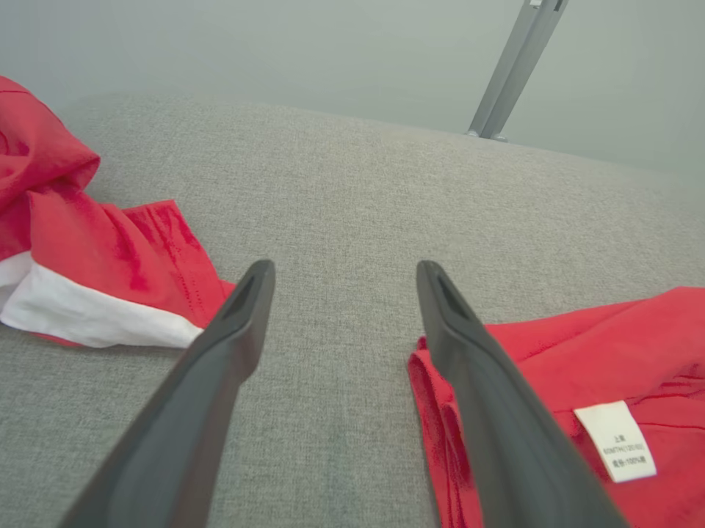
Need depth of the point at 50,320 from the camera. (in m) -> 0.151 metres
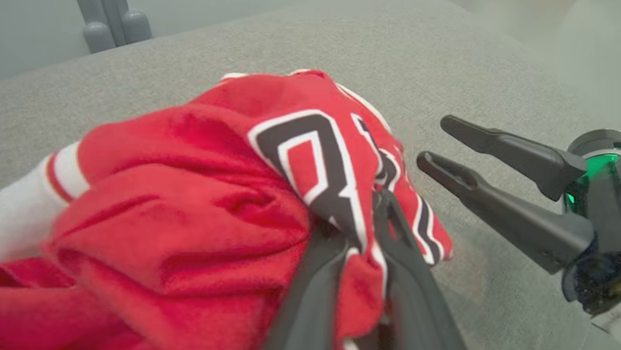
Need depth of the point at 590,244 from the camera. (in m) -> 0.122 metres
